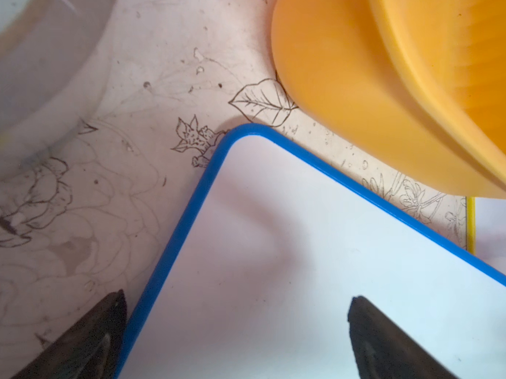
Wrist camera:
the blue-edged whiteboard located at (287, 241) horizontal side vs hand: right
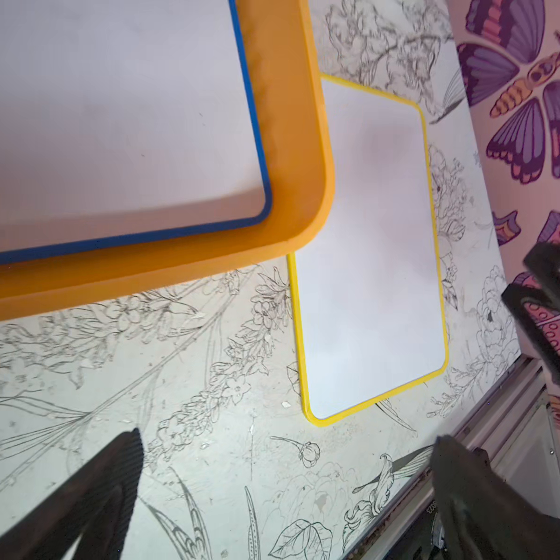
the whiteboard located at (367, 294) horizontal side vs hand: right
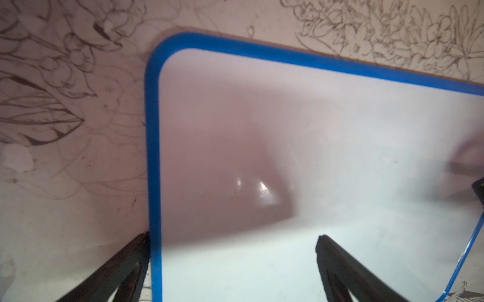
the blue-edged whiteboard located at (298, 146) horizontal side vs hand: right
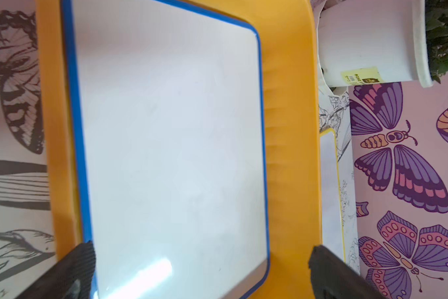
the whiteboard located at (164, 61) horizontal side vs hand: left
